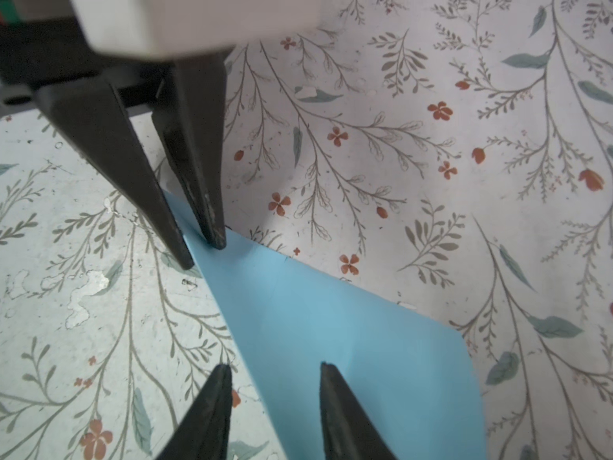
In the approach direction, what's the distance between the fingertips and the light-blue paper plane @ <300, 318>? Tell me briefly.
The gripper's remaining advance to be level with the light-blue paper plane @ <300, 318> is 0.044 m.
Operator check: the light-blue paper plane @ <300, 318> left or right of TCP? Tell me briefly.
From the hand's current position, the light-blue paper plane @ <300, 318> is to the right.
